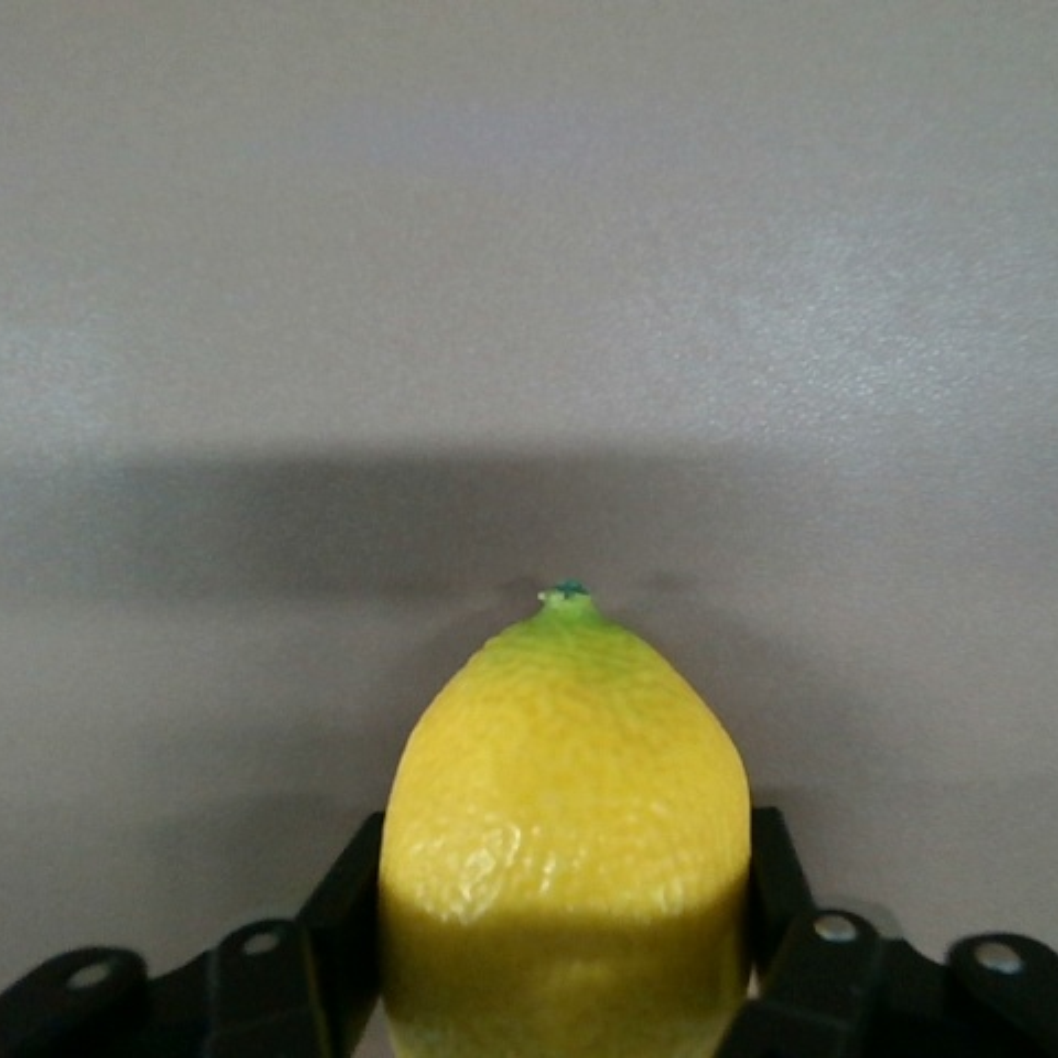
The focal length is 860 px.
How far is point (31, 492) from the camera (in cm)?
15.7
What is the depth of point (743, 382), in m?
0.153
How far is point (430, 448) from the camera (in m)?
0.155
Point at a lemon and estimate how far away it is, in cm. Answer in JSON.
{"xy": [565, 843], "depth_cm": 11.1}
